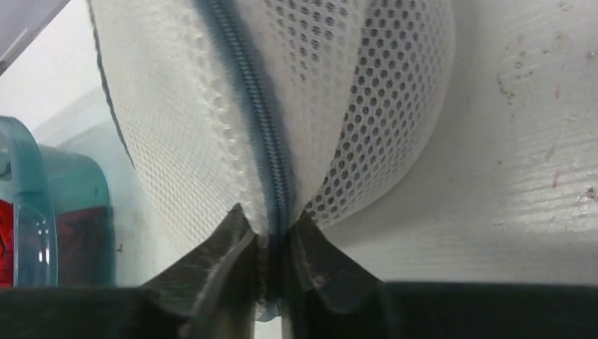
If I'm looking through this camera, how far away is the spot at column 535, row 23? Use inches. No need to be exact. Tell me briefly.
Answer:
7 in.
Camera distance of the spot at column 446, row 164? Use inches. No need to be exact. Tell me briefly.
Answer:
About 7 in from the camera.
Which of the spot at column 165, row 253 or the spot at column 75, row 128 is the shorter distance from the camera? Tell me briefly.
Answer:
The spot at column 165, row 253.
